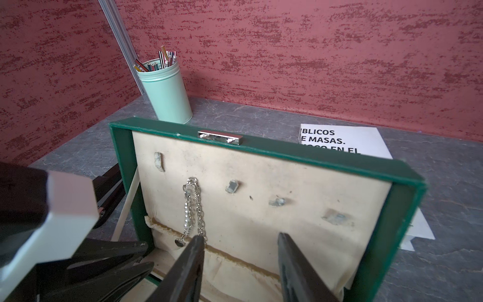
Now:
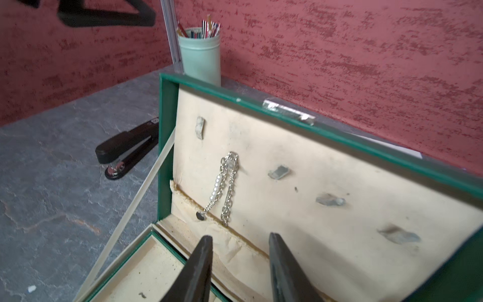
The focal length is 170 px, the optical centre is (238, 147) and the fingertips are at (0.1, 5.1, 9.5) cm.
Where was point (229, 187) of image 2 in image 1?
[197, 209]
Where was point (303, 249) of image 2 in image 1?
[272, 248]
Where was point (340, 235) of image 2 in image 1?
[296, 228]
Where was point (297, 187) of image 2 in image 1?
[251, 195]
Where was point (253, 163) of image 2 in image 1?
[211, 183]
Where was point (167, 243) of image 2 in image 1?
[154, 278]
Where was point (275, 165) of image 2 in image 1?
[228, 181]
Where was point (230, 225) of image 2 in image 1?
[208, 244]
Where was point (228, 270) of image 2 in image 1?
[215, 287]
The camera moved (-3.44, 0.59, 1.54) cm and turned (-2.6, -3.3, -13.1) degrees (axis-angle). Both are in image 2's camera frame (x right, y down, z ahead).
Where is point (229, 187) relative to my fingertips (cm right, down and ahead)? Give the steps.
Match in image 1: (197, 209)
Lens distortion: small
Corrected for the turn = (197, 209) rotated by (2.6, 3.3, 13.1) degrees = (196, 190)
Parallax in x = 196 - 229 = -33 px
Pixels from centre = 196 - 238 = -42 px
Depth = (focal length * move right - pixels from centre * move ahead) / parallax = (170 * (-3.44) - (-42) * 1.54) / (-33) = (-584.8 - (-64.68)) / (-33) = -520.12 / (-33) = 15.8 cm
Right of the camera ~ -0.9 cm
Down from the camera ~ 3.5 cm
From the fingertips = (right, down, depth) - fingertips = (-0.9, 3.5, 15.8) - (0.1, 5.1, 9.5) = (-1.0, -1.6, 6.3) cm
If I closed now, would that point be between the fingertips? no
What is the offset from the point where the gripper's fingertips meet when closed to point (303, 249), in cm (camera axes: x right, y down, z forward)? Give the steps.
Match in image 1: (272, 248)
Lens distortion: small
Corrected for the turn = (272, 248) rotated by (2.6, 3.3, 13.1) degrees = (259, 245)
Parallax in x = 259 - 303 = -44 px
Pixels from centre = 259 - 238 = 21 px
Depth = (focal length * move right - pixels from centre * move ahead) / parallax = (170 * (-3.44) - 21 * 1.54) / (-44) = (-584.8 - 32.34) / (-44) = -617.14 / (-44) = 14.0 cm
Right of the camera ~ 5.4 cm
Down from the camera ~ 7.9 cm
From the fingertips = (right, down, depth) - fingertips = (5.4, 7.9, 14.0) - (0.1, 5.1, 9.5) = (5.3, 2.8, 4.5) cm
If I closed now, would that point be between the fingertips? no
